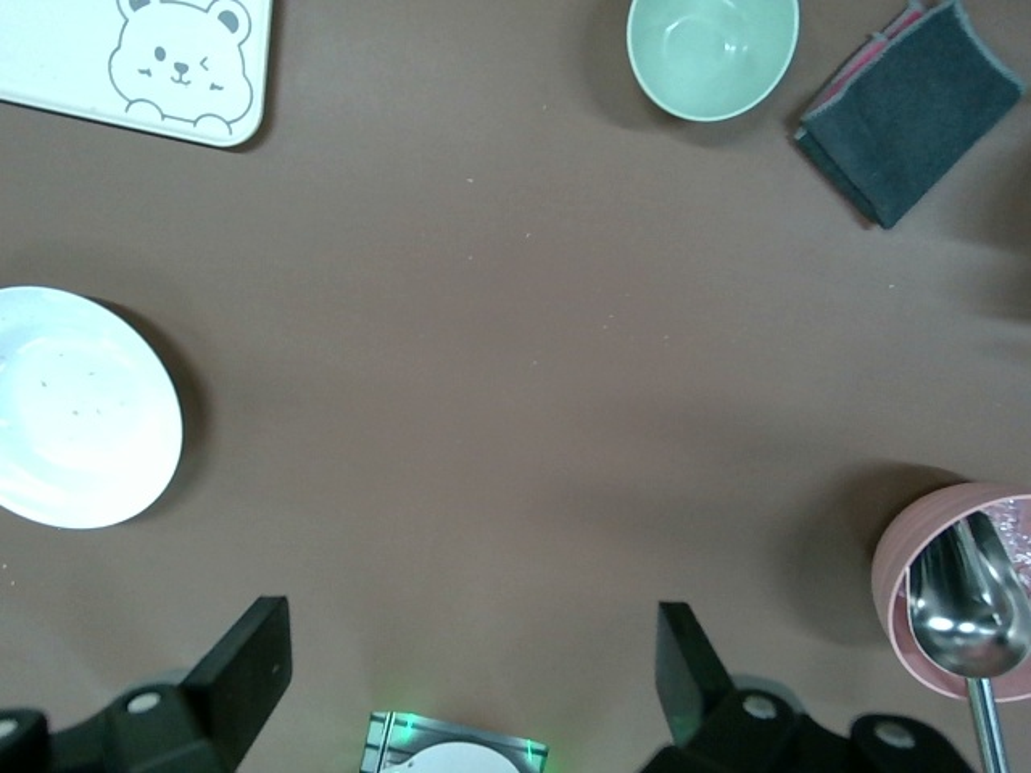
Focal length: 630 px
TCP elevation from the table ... 406 mm
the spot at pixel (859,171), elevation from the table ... 18 mm
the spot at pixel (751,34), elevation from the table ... 18 mm
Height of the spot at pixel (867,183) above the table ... 17 mm
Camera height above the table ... 548 mm
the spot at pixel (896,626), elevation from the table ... 76 mm
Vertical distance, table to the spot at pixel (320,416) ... 0 mm
